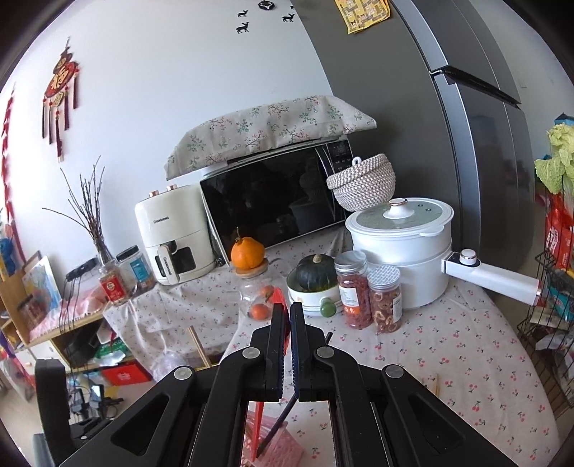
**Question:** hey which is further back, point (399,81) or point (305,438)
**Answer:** Point (399,81).

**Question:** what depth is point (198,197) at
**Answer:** 65.2 cm.

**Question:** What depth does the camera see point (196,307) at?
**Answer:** 64.2 cm.

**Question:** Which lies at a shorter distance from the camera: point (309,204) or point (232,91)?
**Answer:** Point (309,204).

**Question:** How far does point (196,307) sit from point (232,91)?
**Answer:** 85.9 cm.

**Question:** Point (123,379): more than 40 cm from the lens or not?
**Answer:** Yes.

